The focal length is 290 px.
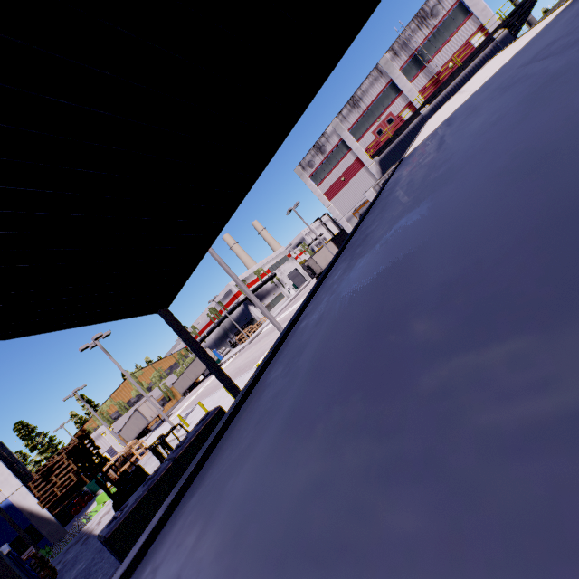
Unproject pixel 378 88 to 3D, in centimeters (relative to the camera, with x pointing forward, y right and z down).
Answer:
(3372, 1038, -2345)

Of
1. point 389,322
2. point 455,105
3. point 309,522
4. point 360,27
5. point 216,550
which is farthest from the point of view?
point 455,105

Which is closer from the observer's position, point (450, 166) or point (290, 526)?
point (290, 526)

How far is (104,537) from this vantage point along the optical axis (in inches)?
253

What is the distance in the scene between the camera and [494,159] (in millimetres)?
1031

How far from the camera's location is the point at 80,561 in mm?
13555

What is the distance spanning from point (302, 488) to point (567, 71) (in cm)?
179

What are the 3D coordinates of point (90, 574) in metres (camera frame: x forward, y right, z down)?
(11.09, -7.64, 10.94)

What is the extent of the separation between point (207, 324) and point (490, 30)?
65767mm

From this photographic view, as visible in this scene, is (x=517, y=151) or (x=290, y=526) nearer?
(x=290, y=526)

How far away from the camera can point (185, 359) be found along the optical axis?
63.9 m

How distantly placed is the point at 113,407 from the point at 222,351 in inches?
910

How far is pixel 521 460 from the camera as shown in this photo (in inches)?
10.5

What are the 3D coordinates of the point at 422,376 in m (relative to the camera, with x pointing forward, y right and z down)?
(0.45, 0.21, 0.14)

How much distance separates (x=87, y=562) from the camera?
12.7 meters

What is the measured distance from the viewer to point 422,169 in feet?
7.41

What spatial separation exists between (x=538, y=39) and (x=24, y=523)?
1376 inches

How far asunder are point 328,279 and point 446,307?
1.17 metres

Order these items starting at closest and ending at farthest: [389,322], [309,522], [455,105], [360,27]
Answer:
[309,522]
[389,322]
[360,27]
[455,105]

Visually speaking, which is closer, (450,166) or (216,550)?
(216,550)

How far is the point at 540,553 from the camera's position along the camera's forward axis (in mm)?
213

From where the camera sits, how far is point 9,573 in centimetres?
515

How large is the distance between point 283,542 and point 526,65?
10.9 feet
